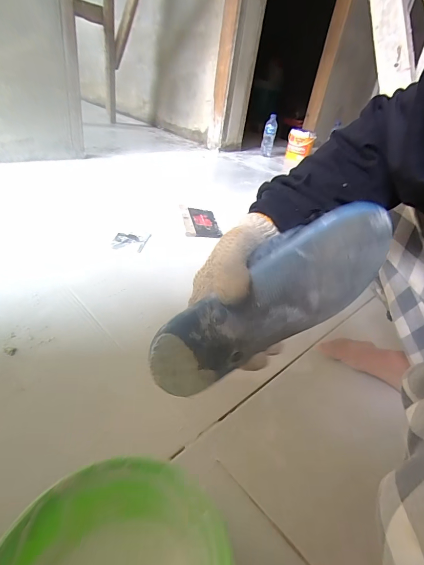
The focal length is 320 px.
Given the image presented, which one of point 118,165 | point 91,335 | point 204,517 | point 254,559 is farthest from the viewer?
point 118,165

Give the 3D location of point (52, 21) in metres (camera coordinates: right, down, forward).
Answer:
(-0.560, -0.917, 1.125)

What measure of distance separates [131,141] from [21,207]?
0.749m

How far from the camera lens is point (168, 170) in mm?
1648

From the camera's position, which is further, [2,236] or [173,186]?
[173,186]

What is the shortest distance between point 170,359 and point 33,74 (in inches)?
52.78

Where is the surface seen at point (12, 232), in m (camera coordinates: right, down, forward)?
(-0.791, -0.200, 1.269)

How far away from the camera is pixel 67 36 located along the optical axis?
1.200 metres

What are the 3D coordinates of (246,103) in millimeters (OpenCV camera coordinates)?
(189, -968, 1731)

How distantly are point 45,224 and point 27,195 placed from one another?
0.423 ft

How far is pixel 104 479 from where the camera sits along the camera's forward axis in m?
0.272

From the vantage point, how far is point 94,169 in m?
1.438

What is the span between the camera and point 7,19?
1010 mm

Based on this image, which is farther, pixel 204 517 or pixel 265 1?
pixel 265 1

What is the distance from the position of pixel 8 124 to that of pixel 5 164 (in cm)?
13.9

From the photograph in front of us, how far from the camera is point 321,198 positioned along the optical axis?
308mm

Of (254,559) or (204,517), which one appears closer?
(204,517)

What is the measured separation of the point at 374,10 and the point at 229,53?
1.081m

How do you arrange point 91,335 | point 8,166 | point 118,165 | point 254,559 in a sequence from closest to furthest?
point 254,559 → point 91,335 → point 8,166 → point 118,165

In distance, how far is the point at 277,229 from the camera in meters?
0.320

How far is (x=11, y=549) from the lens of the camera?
22.9 cm

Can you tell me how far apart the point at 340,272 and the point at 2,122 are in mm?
1302

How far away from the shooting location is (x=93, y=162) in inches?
56.34
